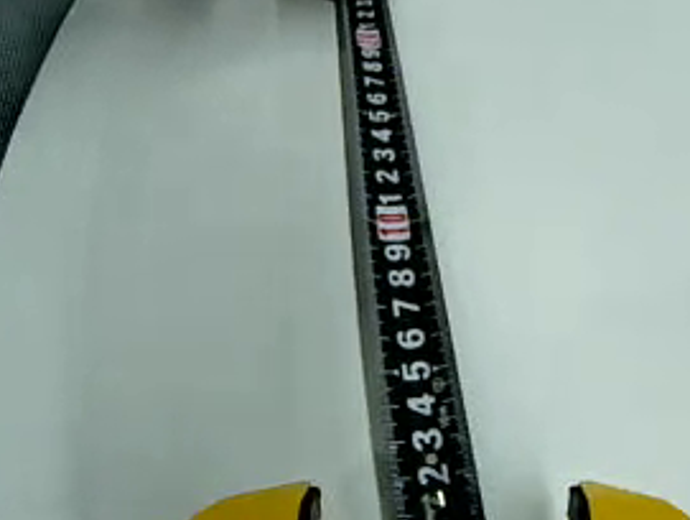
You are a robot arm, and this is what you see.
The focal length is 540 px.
pixel (x=612, y=414) range from camera (centimetres) = 14.6
pixel (x=136, y=156) vs pixel (x=533, y=513) closest = pixel (x=533, y=513)
depth diff pixel (x=525, y=3) - pixel (x=655, y=391) (centimetres) = 9.1
pixel (x=217, y=409) distance from viewpoint (centimetres) = 16.8
sensor-to-pixel (x=77, y=128) distance (centimetres) = 24.1
d(pixel (x=612, y=414), pixel (x=655, y=391)) (centimetres) = 1.7
